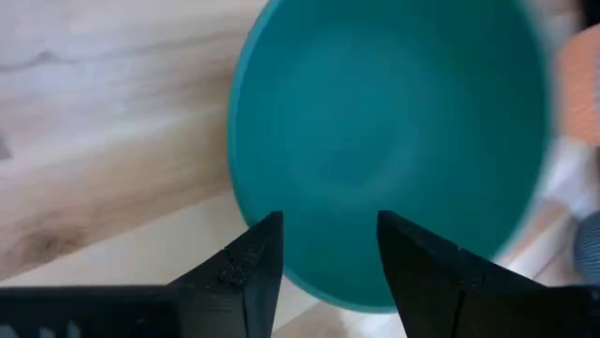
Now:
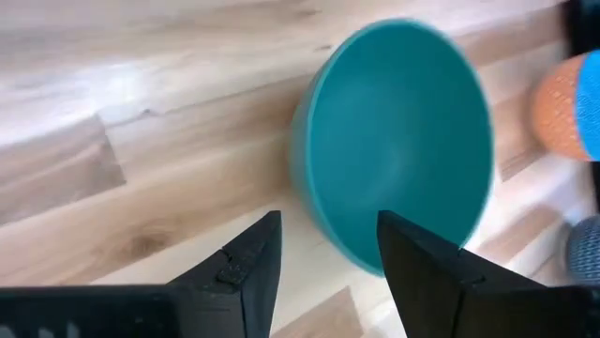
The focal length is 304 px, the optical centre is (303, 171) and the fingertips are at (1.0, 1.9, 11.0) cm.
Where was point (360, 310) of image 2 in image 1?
[347, 321]
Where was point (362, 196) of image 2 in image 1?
[353, 193]
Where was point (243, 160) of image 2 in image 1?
[174, 135]
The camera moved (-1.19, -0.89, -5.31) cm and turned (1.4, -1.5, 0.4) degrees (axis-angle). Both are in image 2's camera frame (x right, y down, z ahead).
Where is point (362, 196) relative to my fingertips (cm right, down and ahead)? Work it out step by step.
Match in image 1: (353, 193)
Lens distortion: small
Corrected for the turn = (353, 193) rotated by (-1.4, 1.5, -0.4) degrees = (362, 200)
Parallax in y = 200 - 196 = 4 px, too small to triangulate
Depth: about 25.1 cm
Right of the camera = (x - centre x) * depth / focal length = (362 - 303) * 25.1 / 304 = 4.9 cm
Down from the camera = (y - centre y) * depth / focal length = (196 - 171) * 25.1 / 304 = 2.1 cm
From the fingertips = (right, down, depth) - fingertips = (4.9, 2.1, 25.1) - (1.0, 1.9, 11.0) = (3.9, 0.2, 14.1) cm
Between the fingers? no
